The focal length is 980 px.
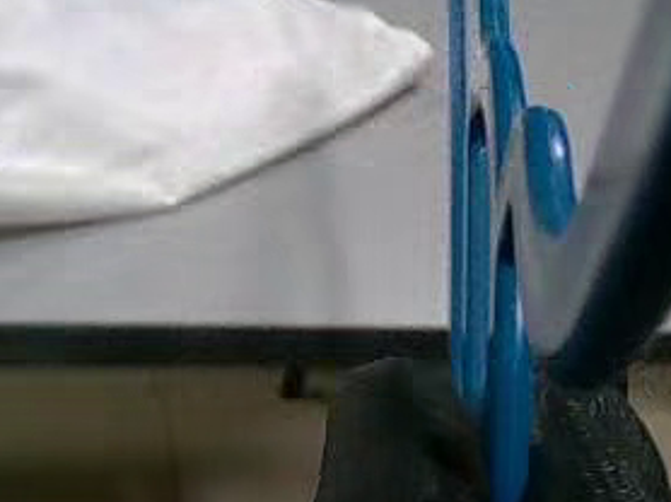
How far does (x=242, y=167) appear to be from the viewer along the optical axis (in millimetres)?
335

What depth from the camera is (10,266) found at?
279 millimetres

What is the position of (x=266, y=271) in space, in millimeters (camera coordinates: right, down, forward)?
(-21, 7, 302)

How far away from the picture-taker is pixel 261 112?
1.132ft

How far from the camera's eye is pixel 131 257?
0.962 feet

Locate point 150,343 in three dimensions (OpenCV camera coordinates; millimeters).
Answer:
(-51, 26, 277)

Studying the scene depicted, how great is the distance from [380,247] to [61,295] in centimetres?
10.4

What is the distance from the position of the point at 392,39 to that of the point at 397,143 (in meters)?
0.050

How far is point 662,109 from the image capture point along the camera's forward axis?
54mm

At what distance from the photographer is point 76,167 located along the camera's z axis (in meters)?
0.297

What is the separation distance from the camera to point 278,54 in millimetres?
367

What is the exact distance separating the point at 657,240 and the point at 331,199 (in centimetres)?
28.5

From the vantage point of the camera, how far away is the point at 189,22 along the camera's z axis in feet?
1.179

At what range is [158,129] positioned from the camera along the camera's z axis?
1.026 feet

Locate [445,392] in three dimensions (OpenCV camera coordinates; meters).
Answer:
(0.009, 0.011, 0.077)

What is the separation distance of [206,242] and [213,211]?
0.018 m

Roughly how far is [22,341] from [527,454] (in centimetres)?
21.9
